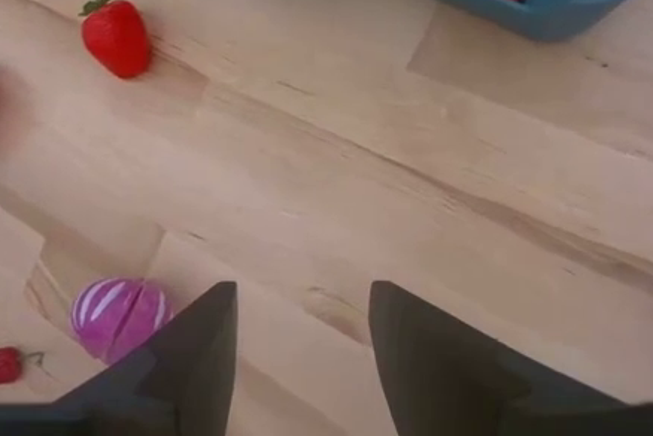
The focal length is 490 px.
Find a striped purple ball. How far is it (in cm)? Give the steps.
Pixel: (121, 309)
Opposite edges: (79, 340), (157, 285)
Size in pixels = √((157 − 79)² + (340 − 285)²) = 95 px
Physical size ≈ 4.8 cm
Distance from the camera = focal length × physical size / size in pixels = 490 × 4.8 / 95 = 24.8 cm
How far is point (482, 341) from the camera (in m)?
0.075
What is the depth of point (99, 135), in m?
0.312
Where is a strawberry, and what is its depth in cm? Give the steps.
Pixel: (114, 29)
Opposite edges: (82, 26), (135, 6)
Size in pixels = √((135 − 82)² + (26 − 6)²) = 57 px
Physical size ≈ 3.3 cm
Distance from the camera = focal length × physical size / size in pixels = 490 × 3.3 / 57 = 28.4 cm
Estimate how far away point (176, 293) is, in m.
0.285
